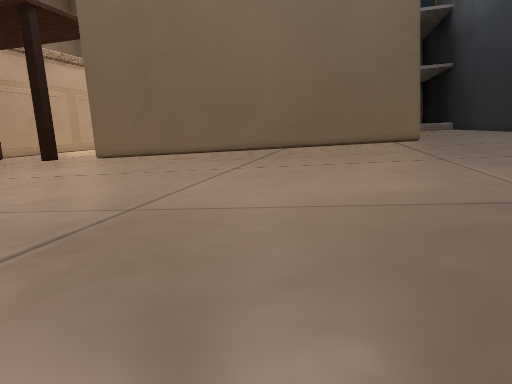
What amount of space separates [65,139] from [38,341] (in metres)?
4.029

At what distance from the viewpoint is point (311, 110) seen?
160.3cm

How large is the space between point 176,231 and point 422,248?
0.200 meters

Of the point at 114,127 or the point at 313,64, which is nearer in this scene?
the point at 313,64

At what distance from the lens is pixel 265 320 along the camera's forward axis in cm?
16.8

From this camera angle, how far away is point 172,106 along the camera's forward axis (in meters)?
1.739

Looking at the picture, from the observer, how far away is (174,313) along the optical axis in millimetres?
181

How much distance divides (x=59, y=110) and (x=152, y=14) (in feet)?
8.017

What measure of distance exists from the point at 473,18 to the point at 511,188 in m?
2.334

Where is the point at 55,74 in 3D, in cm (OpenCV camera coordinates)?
(-191.6, -112.3, 362.6)

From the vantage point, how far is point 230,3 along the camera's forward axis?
160.4 centimetres

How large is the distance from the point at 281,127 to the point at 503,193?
1279 mm

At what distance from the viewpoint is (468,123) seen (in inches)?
94.93

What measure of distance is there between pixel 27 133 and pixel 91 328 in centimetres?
369.4

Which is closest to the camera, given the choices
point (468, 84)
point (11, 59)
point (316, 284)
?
point (316, 284)

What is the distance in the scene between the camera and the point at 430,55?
339.6 cm

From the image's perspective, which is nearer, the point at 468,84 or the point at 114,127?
the point at 114,127

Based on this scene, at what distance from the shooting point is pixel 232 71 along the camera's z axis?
5.414ft

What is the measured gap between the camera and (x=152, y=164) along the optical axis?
1.215 metres

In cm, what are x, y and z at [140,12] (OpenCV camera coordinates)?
(-51.7, -80.3, 169.8)

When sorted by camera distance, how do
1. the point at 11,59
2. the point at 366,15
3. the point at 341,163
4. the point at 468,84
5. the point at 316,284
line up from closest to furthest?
the point at 316,284
the point at 341,163
the point at 366,15
the point at 468,84
the point at 11,59

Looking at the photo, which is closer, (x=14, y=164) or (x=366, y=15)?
(x=366, y=15)

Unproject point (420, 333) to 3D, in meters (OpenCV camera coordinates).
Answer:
(0.065, 0.056, 0.150)
